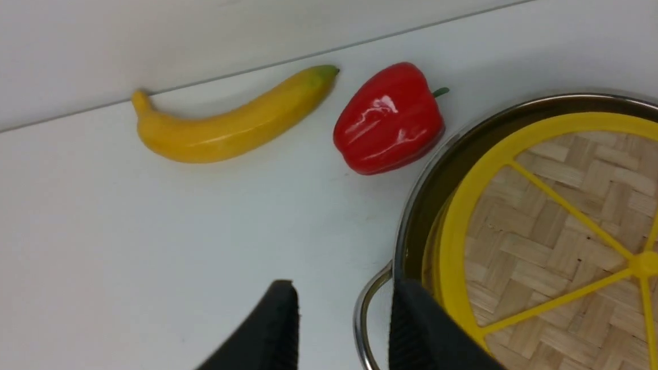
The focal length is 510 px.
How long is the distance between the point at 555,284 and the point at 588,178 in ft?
0.250

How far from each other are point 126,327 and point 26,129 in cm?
21.5

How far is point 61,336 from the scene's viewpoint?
42.2cm

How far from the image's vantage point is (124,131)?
0.478 meters

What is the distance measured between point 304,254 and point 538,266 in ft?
0.624

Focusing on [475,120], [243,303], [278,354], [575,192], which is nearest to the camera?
[278,354]

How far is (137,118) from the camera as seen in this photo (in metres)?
0.481

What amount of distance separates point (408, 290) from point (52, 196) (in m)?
0.443

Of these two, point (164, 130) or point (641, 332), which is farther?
point (164, 130)

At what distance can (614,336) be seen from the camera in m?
0.293

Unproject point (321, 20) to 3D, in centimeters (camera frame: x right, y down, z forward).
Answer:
(-0.7, -14.4, 45.2)

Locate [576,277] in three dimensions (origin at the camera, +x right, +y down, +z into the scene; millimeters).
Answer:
(147, 55, 305)

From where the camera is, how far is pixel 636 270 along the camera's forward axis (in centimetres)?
30.1

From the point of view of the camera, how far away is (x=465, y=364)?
8.0 cm

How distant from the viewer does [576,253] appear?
0.310 m

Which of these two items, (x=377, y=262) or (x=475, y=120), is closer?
(x=475, y=120)

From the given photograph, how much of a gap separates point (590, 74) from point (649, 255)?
23.3cm

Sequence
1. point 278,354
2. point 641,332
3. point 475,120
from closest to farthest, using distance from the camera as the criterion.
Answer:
point 278,354 < point 641,332 < point 475,120

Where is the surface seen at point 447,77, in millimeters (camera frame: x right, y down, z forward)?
(110, -101, 481)

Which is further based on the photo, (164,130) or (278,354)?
(164,130)

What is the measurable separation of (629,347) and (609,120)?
0.154 metres

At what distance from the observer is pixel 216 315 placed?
1.373ft

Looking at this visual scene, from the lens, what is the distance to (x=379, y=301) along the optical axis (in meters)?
0.415
